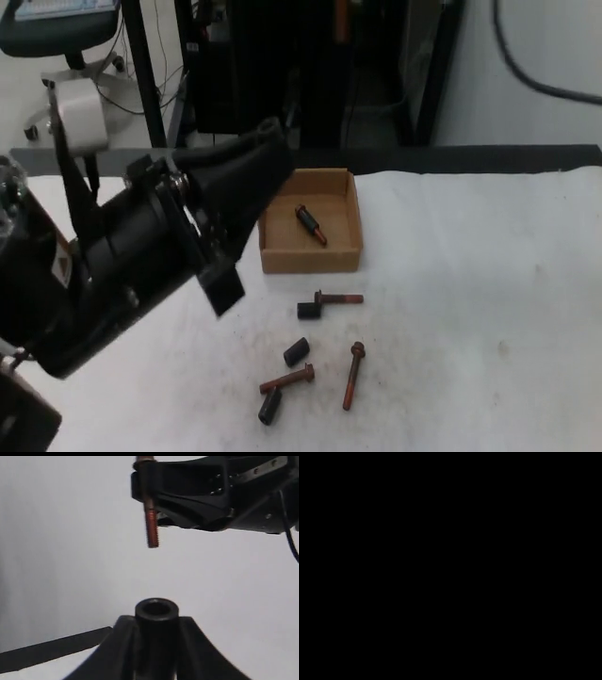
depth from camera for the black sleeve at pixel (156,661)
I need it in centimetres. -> The depth is 10.8cm.
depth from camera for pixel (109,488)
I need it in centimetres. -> The depth is 90.1cm.
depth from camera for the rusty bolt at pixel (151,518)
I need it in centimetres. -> The depth is 20.0cm.
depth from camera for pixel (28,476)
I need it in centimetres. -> The depth is 110.5cm.
